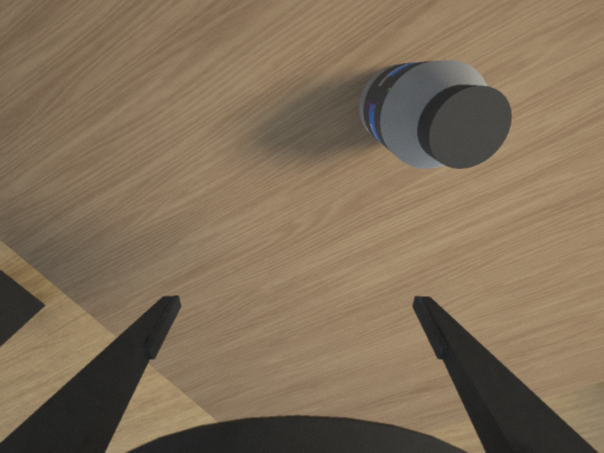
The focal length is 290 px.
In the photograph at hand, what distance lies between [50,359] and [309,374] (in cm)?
177.5

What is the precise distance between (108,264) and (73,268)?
32 millimetres

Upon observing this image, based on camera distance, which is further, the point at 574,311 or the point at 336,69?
the point at 574,311

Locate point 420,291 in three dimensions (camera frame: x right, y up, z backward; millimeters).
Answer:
(110, -60, -271)

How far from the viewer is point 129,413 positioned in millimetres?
1684

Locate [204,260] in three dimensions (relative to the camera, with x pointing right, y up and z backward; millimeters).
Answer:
(-85, -30, -255)

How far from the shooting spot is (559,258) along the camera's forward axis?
0.255 m

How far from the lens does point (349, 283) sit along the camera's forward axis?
0.267m

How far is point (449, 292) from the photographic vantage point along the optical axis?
0.272 m

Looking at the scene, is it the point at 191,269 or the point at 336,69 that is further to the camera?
the point at 191,269

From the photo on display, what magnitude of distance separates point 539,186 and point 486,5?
0.134m

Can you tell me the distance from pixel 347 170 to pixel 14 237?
27.8cm

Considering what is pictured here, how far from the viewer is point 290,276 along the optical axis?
263 mm

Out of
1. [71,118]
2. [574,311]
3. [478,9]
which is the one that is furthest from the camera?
[574,311]

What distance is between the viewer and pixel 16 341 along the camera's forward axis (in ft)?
4.610

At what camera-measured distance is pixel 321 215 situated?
235 millimetres

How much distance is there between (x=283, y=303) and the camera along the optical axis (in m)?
0.278
